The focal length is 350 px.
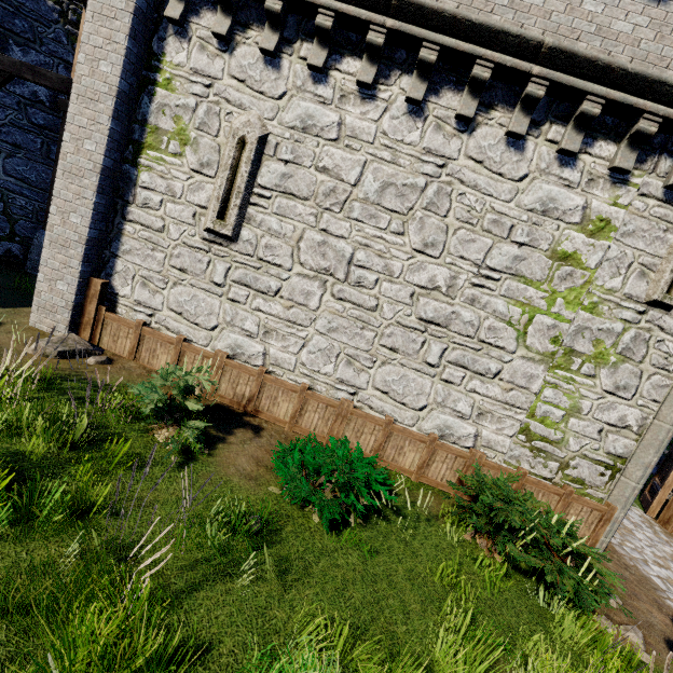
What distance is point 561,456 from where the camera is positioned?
7.33m

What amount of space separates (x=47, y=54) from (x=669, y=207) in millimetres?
16795

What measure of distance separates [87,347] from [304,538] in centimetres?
619

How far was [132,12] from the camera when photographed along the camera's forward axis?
6.57 meters

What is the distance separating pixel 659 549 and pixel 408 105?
39.4 ft

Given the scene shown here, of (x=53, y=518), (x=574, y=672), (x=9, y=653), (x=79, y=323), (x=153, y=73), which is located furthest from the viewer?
(x=79, y=323)

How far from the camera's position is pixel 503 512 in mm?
5649

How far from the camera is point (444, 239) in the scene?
698 centimetres

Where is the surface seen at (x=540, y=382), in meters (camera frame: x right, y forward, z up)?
(4.26, 7.17, -0.96)

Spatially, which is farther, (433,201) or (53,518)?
(433,201)

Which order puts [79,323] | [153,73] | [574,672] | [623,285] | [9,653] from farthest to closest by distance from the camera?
[79,323] → [153,73] → [623,285] → [574,672] → [9,653]

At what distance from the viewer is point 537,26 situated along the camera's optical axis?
5.81 meters

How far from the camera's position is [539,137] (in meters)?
6.49

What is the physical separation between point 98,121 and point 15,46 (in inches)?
279

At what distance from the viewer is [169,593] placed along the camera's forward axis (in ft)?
12.0

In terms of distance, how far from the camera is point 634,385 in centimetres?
693

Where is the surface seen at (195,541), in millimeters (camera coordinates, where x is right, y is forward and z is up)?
(-1768, 4332, -2583)

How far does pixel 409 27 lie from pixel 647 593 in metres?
11.4

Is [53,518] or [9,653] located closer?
[9,653]

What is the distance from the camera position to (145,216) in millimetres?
7656

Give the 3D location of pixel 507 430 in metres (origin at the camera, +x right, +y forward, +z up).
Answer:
(3.68, 7.41, -2.04)

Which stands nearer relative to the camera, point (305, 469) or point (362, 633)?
point (362, 633)

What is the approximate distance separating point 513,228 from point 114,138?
829 cm
